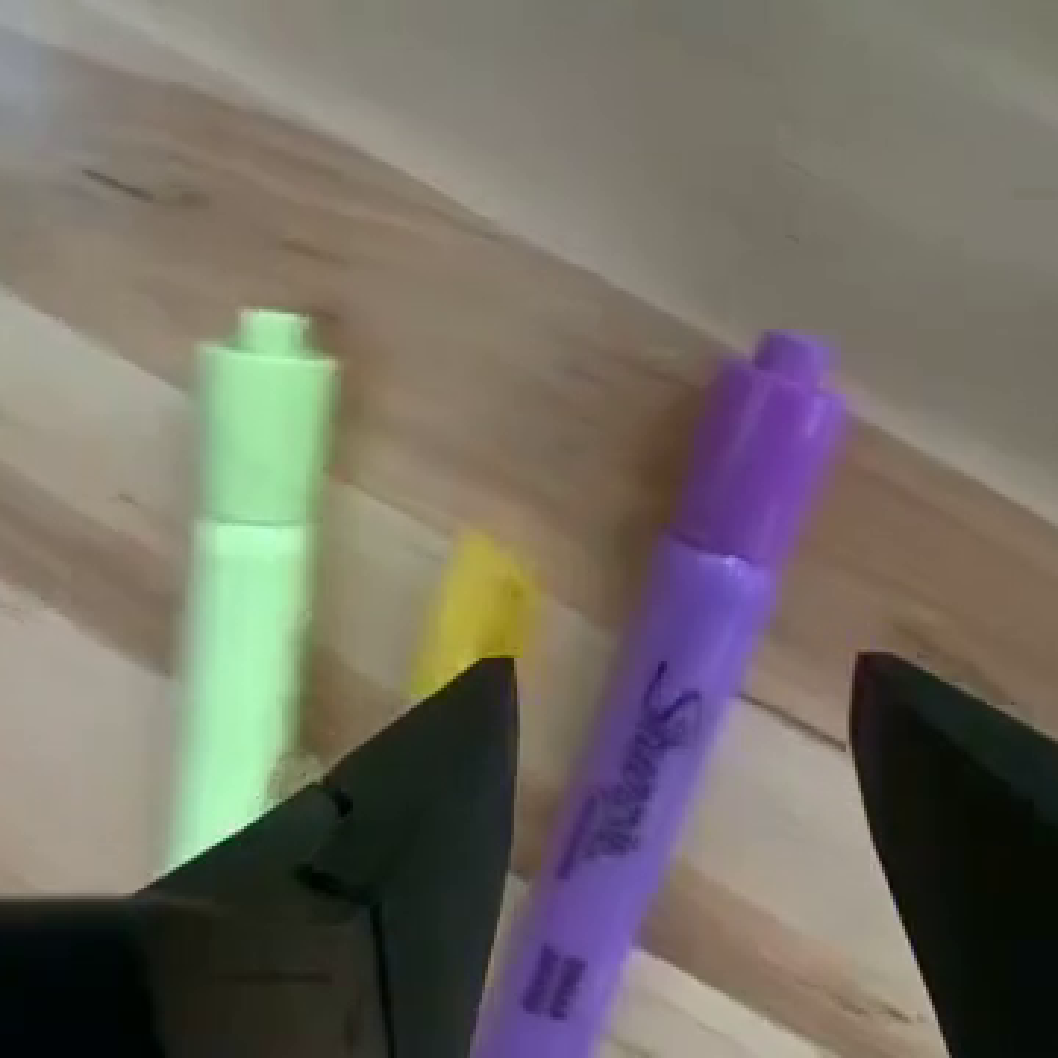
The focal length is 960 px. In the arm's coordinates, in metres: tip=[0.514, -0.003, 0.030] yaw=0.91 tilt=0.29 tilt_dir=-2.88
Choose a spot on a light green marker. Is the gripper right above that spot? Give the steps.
Light green marker: pixel (271, 377)
Going straight down, the gripper lands at: (716, 649)
Gap right in the image ≈ -0.062 m
Gap up in the image ≈ 0.036 m
Image right, in the arm's axes = (cos(yaw), sin(yaw)) = (cos(0.91), sin(0.91)) = (0.614, 0.790)
Image up, in the arm's axes = (-sin(yaw), cos(yaw)) = (-0.790, 0.614)
Move = gap right × image right + gap up × image up = -0.062 × (0.614, 0.790) + 0.036 × (-0.790, 0.614) = (-0.067, -0.027) m
Target = tip + move = (0.514, -0.003) + (-0.067, -0.027) = (0.447, -0.030) m
Distance to move = √((-0.067)² + (-0.027)²) = 0.072 m
Lined up (within 0.02 m)? 0.072 ≥ 0.02, so no
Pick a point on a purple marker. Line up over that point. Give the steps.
Purple marker: pixel (768, 439)
Going straight down, the gripper lands at: (716, 649)
Gap right in the image ≈ 0.006 m
Gap up in the image ≈ 0.028 m
Image right, in the arm's axes = (cos(yaw), sin(yaw)) = (cos(0.91), sin(0.91)) = (0.614, 0.790)
Image up, in the arm's axes = (-sin(yaw), cos(yaw)) = (-0.790, 0.614)
Move = gap right × image right + gap up × image up = 0.006 × (0.614, 0.790) + 0.028 × (-0.790, 0.614) = (-0.018, 0.022) m
Target = tip + move = (0.514, -0.003) + (-0.018, 0.022) = (0.496, 0.019) m
Distance to move = √((-0.018)² + 0.022²) = 0.028 m
Lined up already (within 0.02 m)? 0.028 ≥ 0.02, so no
